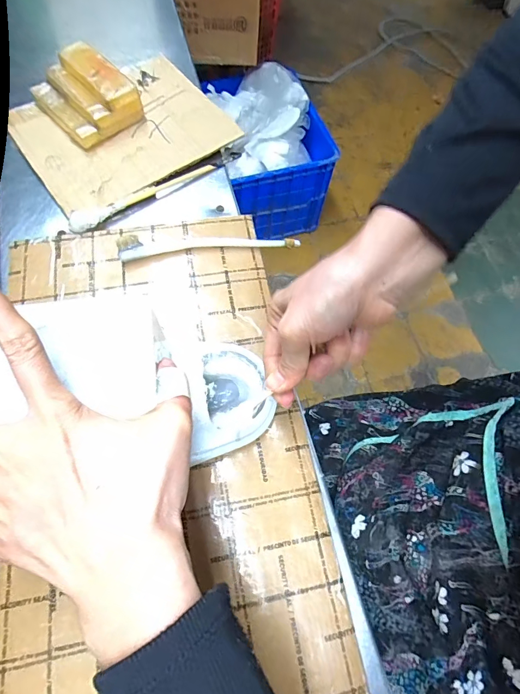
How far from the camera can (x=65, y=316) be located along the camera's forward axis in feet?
0.71

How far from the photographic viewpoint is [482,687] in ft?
0.91

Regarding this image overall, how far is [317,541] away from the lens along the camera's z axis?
271 millimetres

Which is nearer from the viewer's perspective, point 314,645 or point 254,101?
point 314,645

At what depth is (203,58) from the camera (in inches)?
41.46

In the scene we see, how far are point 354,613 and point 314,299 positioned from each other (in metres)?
0.22

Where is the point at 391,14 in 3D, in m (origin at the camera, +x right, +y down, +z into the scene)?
(0.696, -1.756, 1.955)

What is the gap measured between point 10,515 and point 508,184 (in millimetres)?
307

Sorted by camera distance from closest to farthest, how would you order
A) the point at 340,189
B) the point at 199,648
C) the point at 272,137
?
the point at 199,648
the point at 272,137
the point at 340,189

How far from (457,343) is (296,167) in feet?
2.54

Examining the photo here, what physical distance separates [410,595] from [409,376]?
913 mm

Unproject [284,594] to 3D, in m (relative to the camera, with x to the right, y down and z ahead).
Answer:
(0.017, 0.172, 0.257)

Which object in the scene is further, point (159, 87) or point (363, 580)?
point (159, 87)

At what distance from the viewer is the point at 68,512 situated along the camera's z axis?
15.5cm

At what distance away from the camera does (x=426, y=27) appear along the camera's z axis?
77.63 inches

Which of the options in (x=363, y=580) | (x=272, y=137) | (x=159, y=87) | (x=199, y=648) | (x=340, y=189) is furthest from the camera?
(x=340, y=189)

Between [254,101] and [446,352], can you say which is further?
[446,352]

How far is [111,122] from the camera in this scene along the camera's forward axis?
15.34 inches

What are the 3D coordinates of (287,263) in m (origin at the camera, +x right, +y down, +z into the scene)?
(0.096, -0.293, 1.295)

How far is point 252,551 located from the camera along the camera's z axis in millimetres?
265

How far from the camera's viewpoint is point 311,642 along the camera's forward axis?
248 mm

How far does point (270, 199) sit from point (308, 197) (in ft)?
0.43

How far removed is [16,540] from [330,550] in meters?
0.20
